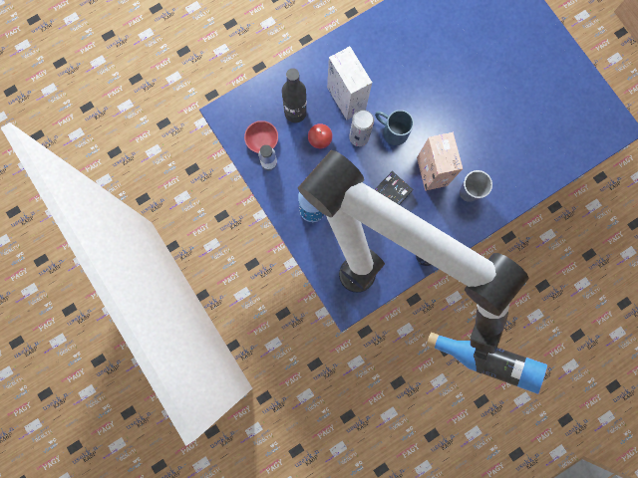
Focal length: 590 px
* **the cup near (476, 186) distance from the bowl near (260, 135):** 0.58 m
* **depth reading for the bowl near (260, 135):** 1.55 m
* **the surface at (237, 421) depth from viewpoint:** 2.09 m
